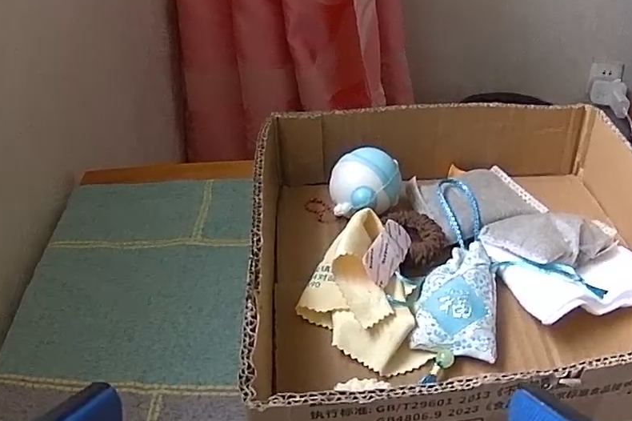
Question: If we cropped this photo down to only its left half, would the white cloth at x=631, y=282 still be in it?
[A] yes
[B] no
Answer: [B] no

Question: Which half of the picture (left or right) would you mask so that the little blue pouch at x=458, y=293 stays visible?
[A] right
[B] left
Answer: [B] left

Question: Trimming the picture from its right side, which would disappear sooner: the grey pouch at x=569, y=239 or the little blue pouch at x=458, y=293?
[A] the little blue pouch
[B] the grey pouch
Answer: [B] the grey pouch

